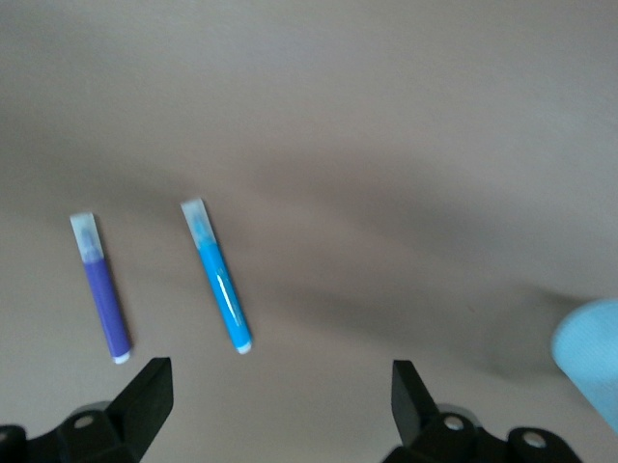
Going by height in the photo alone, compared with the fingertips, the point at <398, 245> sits higher.
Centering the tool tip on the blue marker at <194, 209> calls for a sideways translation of 2.9 inches left.
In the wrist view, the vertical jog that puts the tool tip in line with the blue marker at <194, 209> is 2.5 inches up.
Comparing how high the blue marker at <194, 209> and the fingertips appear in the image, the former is higher.
